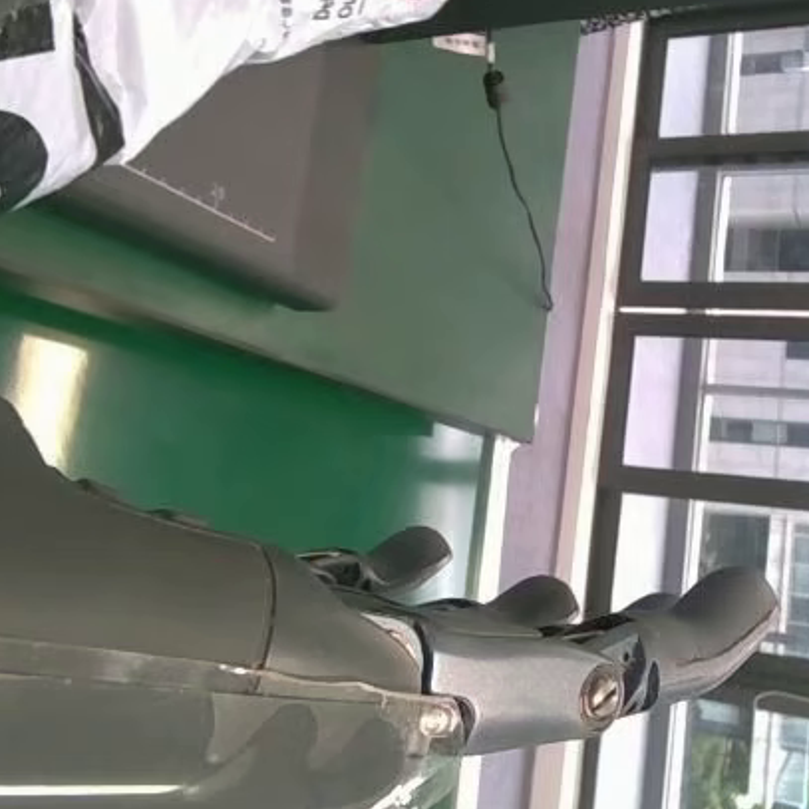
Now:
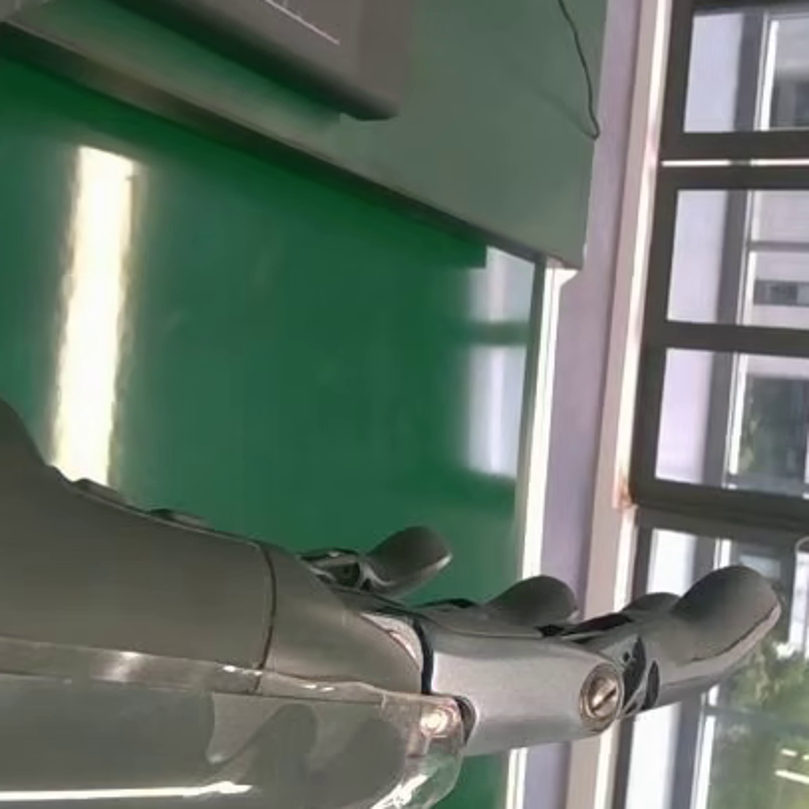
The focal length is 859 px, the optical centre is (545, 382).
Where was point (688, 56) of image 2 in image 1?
[645, 209]
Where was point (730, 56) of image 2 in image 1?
[686, 206]
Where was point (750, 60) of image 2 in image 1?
[704, 211]
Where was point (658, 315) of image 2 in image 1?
[614, 456]
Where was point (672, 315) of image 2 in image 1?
[628, 457]
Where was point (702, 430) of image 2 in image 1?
[659, 571]
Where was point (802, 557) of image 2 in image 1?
[760, 712]
